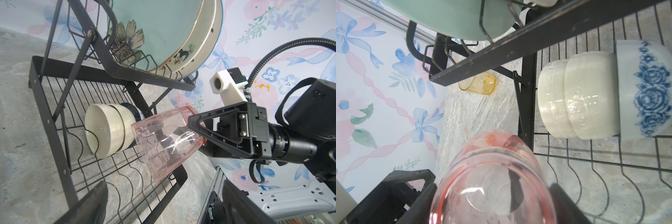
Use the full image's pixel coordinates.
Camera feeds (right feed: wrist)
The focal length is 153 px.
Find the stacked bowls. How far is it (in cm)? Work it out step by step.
Pixel: (581, 101)
Edges: (617, 42), (619, 132)
Apparent span = sqrt((619 - 617)^2 + (132 - 42)^2) = 90 px
Actual span ≈ 9.2 cm
Distance = focal length * actual span / apparent span = 153 * 9.2 / 90 = 15.6 cm
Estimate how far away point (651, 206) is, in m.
0.195
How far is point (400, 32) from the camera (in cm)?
68.2
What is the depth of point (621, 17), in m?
0.060
